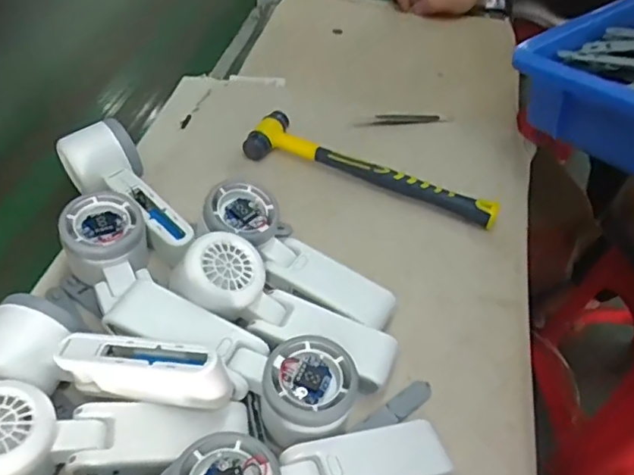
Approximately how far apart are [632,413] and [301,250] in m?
1.113

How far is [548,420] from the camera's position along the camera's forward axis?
113.2 centimetres

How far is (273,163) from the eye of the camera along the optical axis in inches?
21.98

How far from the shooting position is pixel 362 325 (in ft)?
1.389

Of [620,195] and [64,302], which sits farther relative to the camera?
[620,195]

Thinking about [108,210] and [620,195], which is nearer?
[108,210]

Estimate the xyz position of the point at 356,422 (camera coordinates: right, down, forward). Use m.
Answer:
(0.027, 0.126, 0.398)

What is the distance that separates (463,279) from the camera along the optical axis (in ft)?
1.582

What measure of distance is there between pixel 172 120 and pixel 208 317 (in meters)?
0.298

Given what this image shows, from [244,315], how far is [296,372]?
71 mm

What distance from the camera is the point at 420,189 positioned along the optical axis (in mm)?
533

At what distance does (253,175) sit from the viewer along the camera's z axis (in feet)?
1.798

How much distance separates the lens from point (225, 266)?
0.404m

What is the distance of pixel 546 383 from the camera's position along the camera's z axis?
1.132 meters

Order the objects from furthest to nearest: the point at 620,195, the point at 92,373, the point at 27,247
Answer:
the point at 620,195 > the point at 27,247 > the point at 92,373

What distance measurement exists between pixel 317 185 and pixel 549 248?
0.970 metres

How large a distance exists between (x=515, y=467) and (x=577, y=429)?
856 millimetres

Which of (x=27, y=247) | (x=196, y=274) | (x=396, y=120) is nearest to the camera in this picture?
(x=196, y=274)

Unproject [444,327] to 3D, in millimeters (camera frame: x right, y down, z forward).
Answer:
(97, 69, 448)

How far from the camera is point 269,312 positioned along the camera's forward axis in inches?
16.57

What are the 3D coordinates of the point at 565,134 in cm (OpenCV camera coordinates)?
(24.0, -10.0, 56.2)

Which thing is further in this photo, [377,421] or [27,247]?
[27,247]

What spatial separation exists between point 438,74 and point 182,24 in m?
0.347
